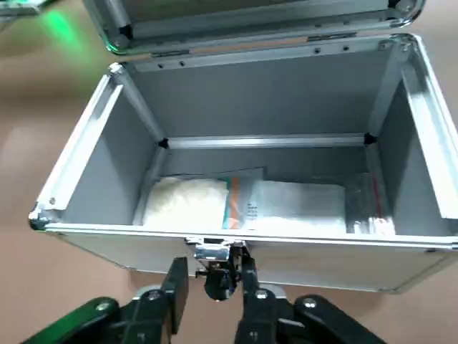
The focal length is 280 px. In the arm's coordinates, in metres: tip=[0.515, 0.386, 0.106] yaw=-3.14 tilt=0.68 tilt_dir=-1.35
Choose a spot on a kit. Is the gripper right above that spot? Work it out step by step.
Kit: at (250, 99)
Spot straight below the gripper: (214, 270)
Error right in the picture ≈ 0.023 m
Error up in the picture ≈ 0.163 m
Picture right, in the arm's axes = (cos(yaw), sin(yaw)) = (cos(-3.14), sin(-3.14)) = (-1.000, -0.002)
Picture up, in the arm's axes = (-sin(yaw), cos(yaw)) = (0.002, -1.000)
Move = error right × picture right + error up × picture up = 0.023 × (-1.000, -0.002) + 0.163 × (0.002, -1.000) = (-0.023, -0.163) m
Goal = tip + move = (0.515, 0.386) + (-0.023, -0.163) = (0.492, 0.223) m
Distance to move = √((-0.023)² + (-0.163)²) = 0.165 m
Lined up (within 0.02 m)? 0.165 ≥ 0.02, so no
